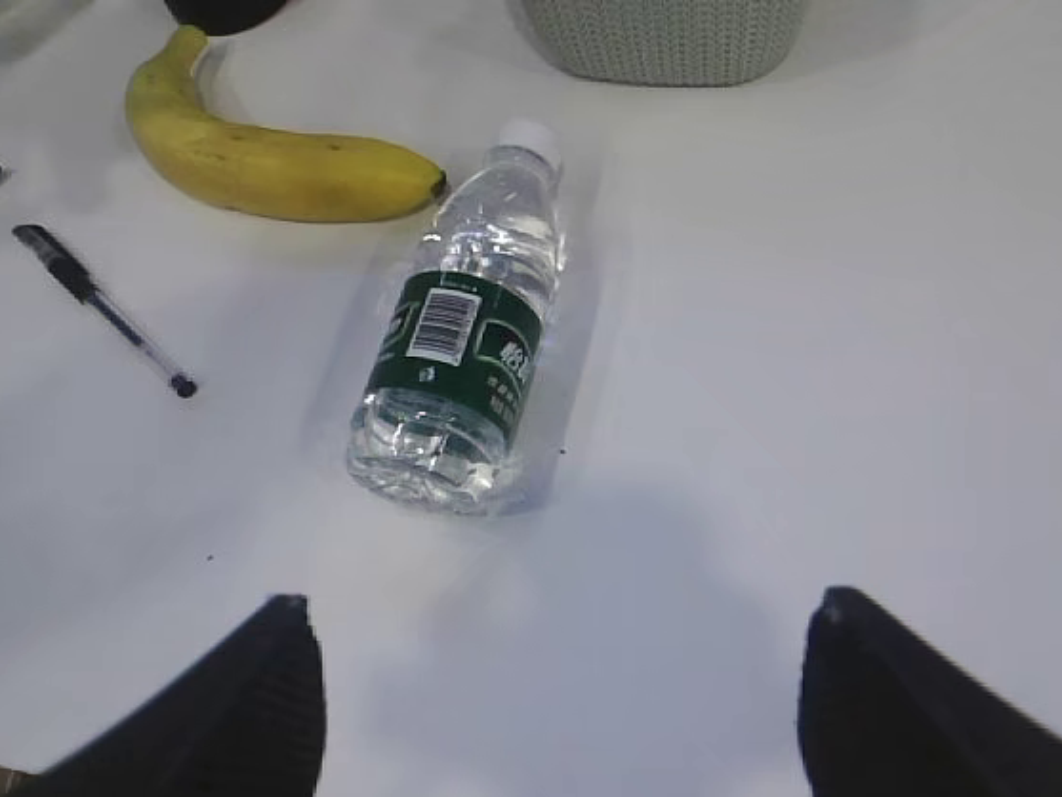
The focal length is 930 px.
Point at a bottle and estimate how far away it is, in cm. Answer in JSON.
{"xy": [462, 334], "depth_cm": 35.6}
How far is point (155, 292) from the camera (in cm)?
46.4
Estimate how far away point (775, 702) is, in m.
0.335
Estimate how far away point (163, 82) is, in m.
0.483
